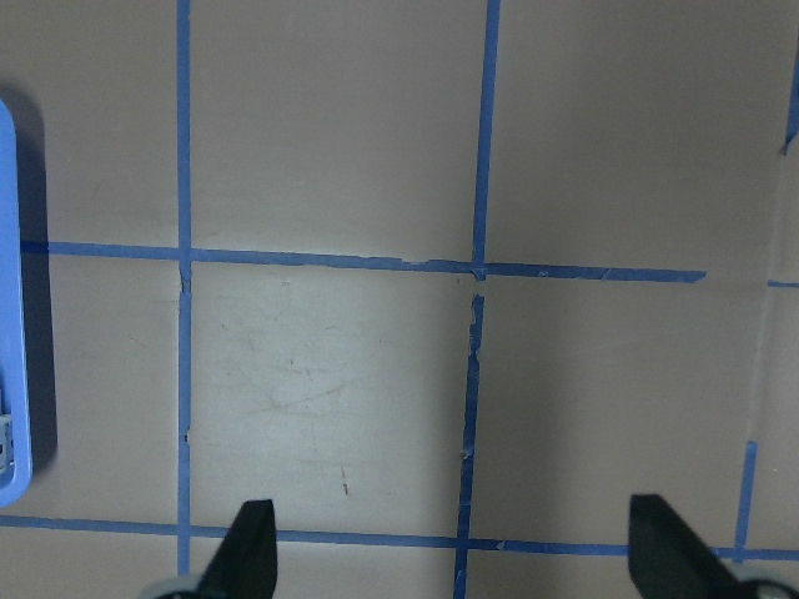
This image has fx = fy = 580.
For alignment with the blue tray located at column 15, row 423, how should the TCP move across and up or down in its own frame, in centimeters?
left by 32.5, down by 7.4
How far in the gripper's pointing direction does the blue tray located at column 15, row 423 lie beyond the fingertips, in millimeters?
293
